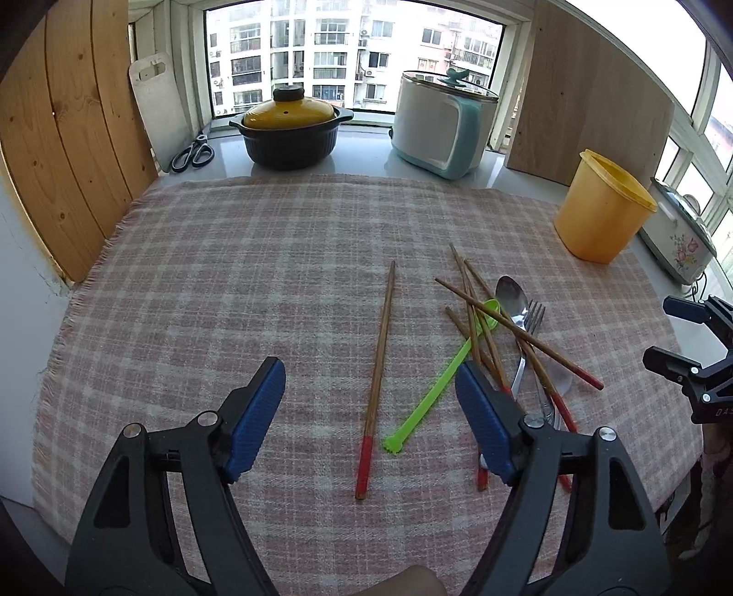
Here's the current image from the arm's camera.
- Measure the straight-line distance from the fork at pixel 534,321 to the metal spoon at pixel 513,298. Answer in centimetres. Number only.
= 3.6
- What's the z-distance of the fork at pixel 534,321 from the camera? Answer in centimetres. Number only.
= 25.9
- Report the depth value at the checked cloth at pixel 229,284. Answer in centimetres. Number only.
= 25.7
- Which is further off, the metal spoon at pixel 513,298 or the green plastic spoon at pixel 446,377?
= metal spoon
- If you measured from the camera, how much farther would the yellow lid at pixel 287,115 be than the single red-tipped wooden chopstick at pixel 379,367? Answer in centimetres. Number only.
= 11.5
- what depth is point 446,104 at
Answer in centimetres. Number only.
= 32.7
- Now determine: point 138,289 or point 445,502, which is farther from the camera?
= point 138,289
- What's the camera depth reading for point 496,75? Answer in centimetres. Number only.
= 43.6
